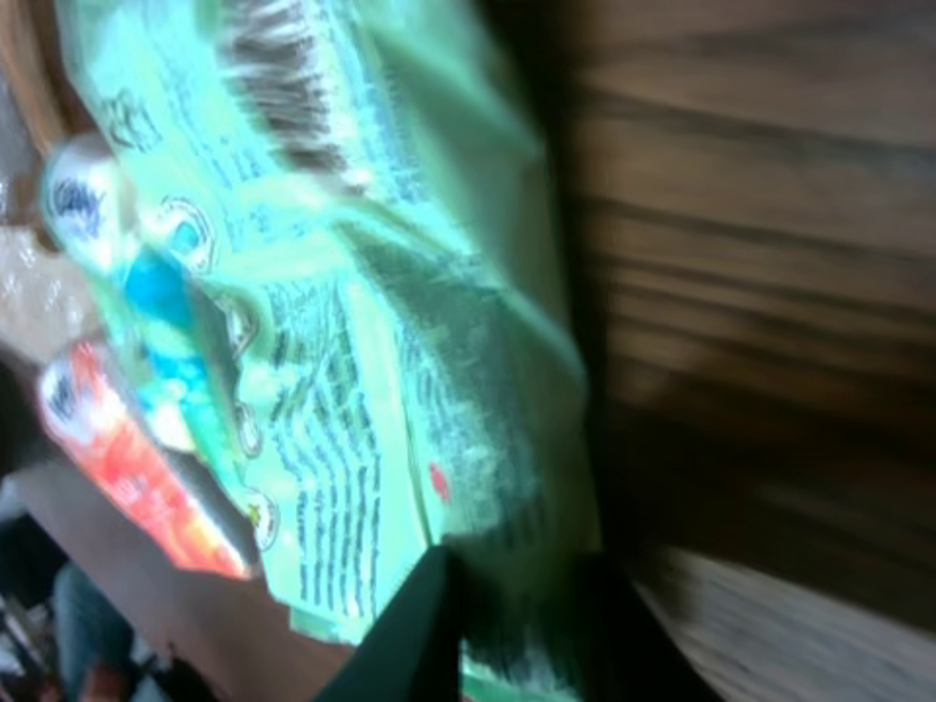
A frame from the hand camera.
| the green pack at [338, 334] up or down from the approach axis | Up |
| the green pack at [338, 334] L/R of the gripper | Left |
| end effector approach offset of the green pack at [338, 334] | 12 mm |
